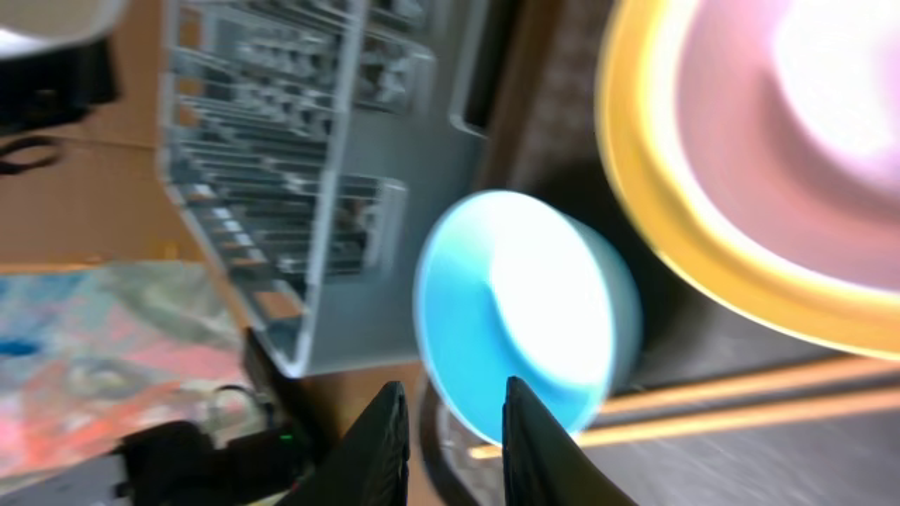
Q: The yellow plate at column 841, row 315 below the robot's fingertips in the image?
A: No.
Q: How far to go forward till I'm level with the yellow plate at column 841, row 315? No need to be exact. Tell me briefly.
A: 2 inches.
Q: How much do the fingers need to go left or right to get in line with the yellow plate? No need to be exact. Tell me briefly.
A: Estimate: 5 inches right.
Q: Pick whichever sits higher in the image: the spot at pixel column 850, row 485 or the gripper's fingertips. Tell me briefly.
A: In the image, the gripper's fingertips appear higher than the spot at pixel column 850, row 485.
